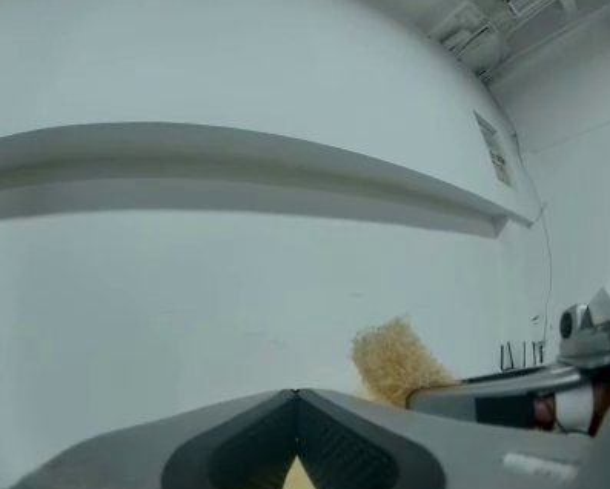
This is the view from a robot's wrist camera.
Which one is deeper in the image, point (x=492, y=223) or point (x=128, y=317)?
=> Point (x=492, y=223)
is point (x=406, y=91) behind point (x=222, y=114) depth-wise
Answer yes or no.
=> Yes
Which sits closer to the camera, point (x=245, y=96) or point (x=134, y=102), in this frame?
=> Point (x=134, y=102)
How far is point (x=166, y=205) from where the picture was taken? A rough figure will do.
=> 0.53 metres
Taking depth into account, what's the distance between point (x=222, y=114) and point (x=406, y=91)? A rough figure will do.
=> 0.81 metres
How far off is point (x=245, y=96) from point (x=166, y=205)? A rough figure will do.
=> 0.34 metres
